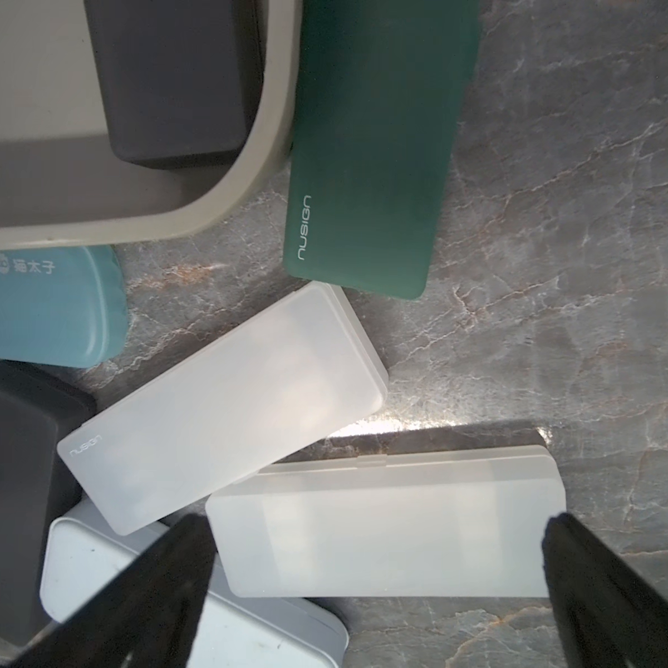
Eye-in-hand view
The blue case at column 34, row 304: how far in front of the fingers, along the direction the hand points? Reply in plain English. Looking down the gripper's axis, the fingertips are behind the blue case at column 34, row 304 by 12.6 centimetres.
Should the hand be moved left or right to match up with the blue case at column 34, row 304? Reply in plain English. Compared with the jaws, the blue case at column 34, row 304 is off to the left.
